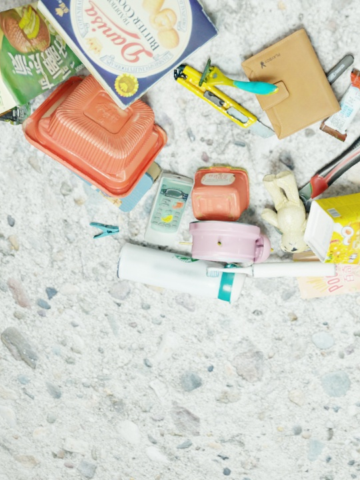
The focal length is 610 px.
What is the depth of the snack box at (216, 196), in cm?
99.8
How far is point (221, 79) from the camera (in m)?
0.890
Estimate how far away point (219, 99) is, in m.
0.947
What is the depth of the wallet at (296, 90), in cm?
90.8
